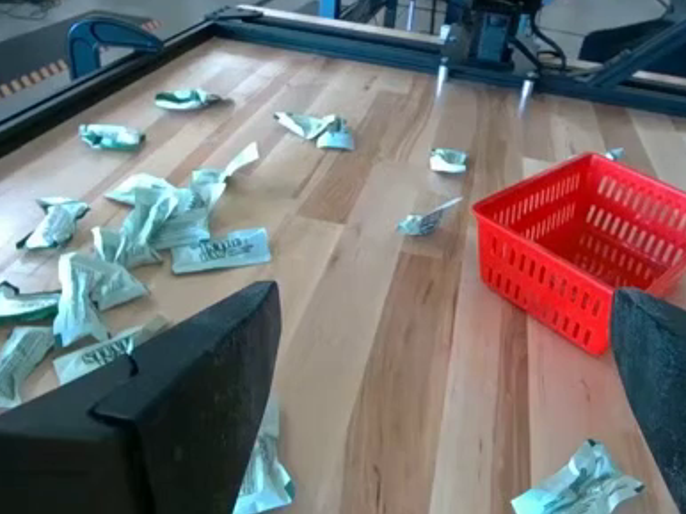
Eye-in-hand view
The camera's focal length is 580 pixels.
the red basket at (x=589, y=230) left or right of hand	Right
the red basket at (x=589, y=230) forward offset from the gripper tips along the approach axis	12.8 in
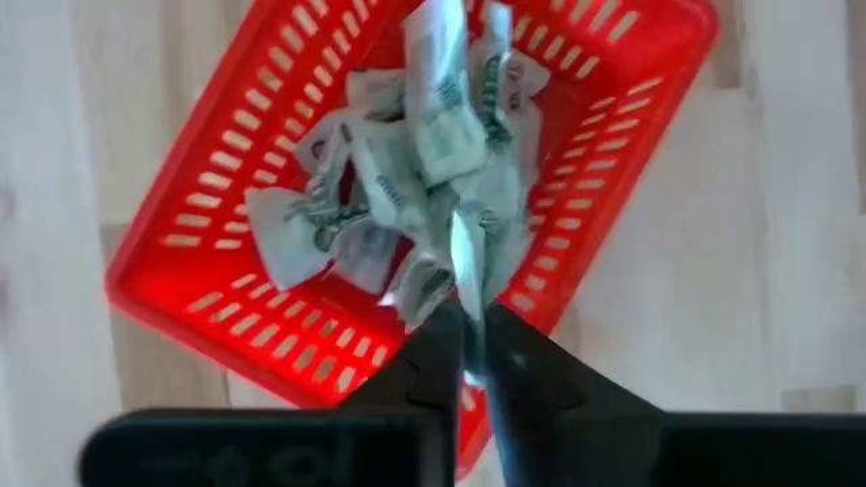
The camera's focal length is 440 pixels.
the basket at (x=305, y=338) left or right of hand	Left
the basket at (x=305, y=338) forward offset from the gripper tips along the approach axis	1.1 in
